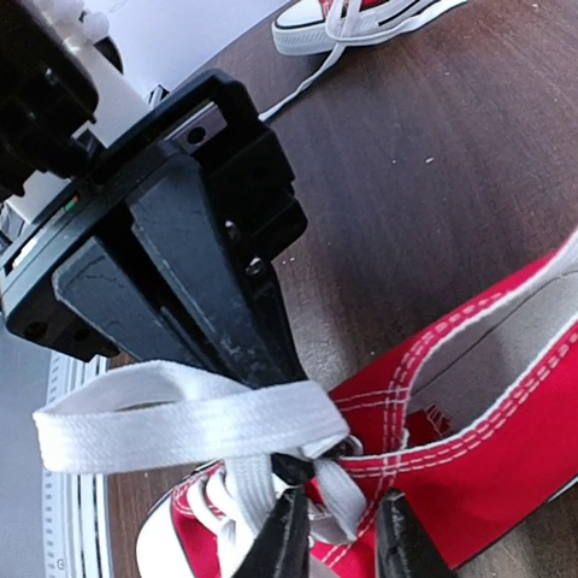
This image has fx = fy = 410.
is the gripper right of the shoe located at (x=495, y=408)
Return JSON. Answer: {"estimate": false}
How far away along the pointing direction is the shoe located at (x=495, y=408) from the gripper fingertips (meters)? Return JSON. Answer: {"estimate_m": 0.008}
